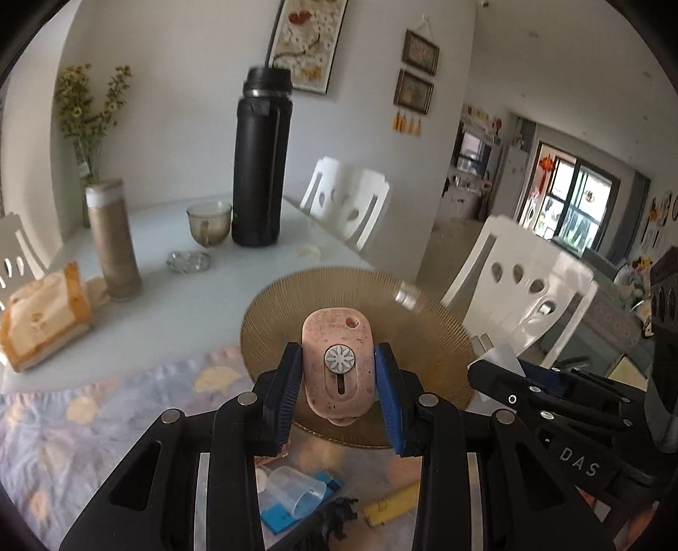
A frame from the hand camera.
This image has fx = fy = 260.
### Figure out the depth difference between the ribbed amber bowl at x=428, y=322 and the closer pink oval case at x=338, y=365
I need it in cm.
22.7 cm

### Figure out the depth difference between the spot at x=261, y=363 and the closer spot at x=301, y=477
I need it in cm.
5.3 cm

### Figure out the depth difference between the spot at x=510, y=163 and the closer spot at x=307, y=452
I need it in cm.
353.2 cm

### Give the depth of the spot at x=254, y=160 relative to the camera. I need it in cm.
44.1 cm

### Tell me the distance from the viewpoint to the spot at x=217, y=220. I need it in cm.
49.2 cm

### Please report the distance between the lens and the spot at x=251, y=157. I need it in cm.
43.8 cm

